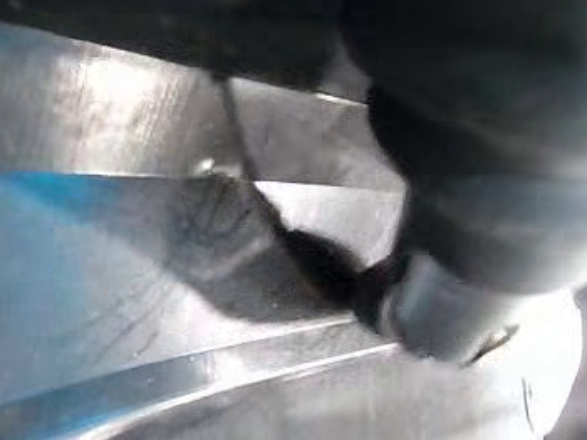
**How far away does the spot at (446, 39) sit from the point where this was shot? (Unit: cm)**
About 7.2 cm.

**What is the depth value of the spot at (512, 10)? (Unit: cm)**
About 6.7 cm.

**How distant is the spot at (564, 185) from the spot at (555, 32)? (Unit: cm)**
About 3.0 cm.

**Checking: how far is the spot at (557, 83) from my camera right now? (Unit: cm)**
About 6.8 cm.

**I want to know how far the spot at (555, 32) is from the camera. (Unit: cm)**
About 6.5 cm.

**Please report the distance between the lens and the spot at (468, 99). (Unit: cm)**
About 7.5 cm.

**Estimate, in the real 3D scene, the distance from the spot at (468, 99) to the spot at (472, 4). (Unit: cm)**
About 1.3 cm.

**Let me know the depth of the spot at (564, 185). (Unit: cm)**
About 8.7 cm.

